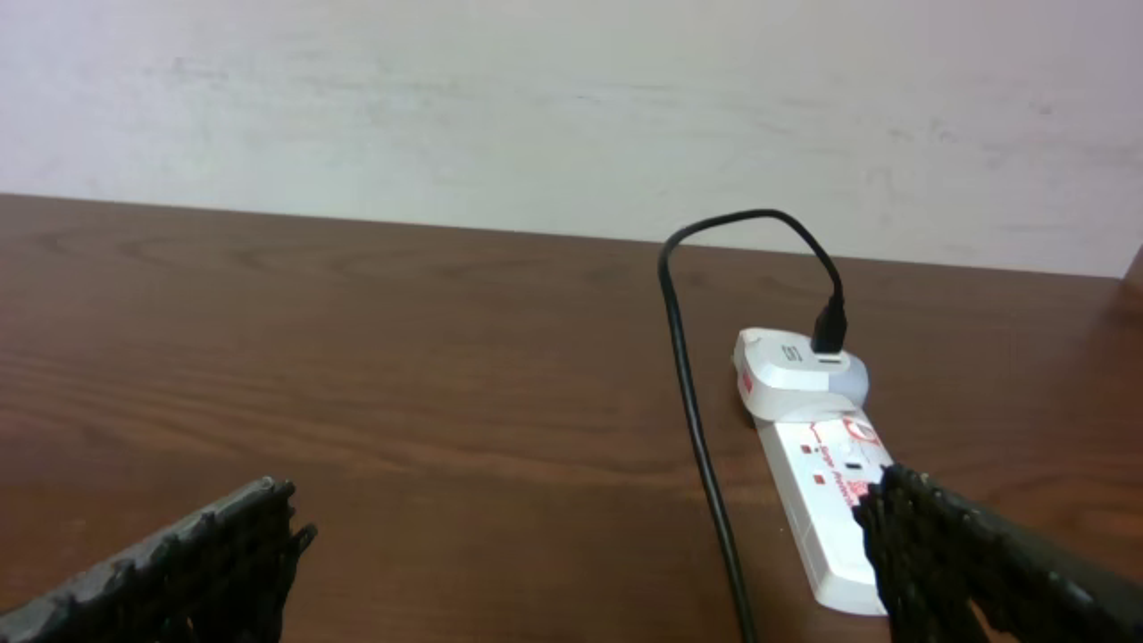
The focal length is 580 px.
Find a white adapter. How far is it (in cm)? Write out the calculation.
Location: (804, 390)
Edge pixels: (777, 485), (883, 446)
Apparent size = sqrt((883 - 777)^2 + (485 - 446)^2) = 113 px
Real size ≈ 6.2 cm
Distance from the camera = focal length * real size / apparent size = 580 * 6.2 / 113 = 31.8 cm
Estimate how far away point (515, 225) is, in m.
0.608
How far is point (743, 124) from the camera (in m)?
0.539
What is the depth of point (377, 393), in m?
0.371
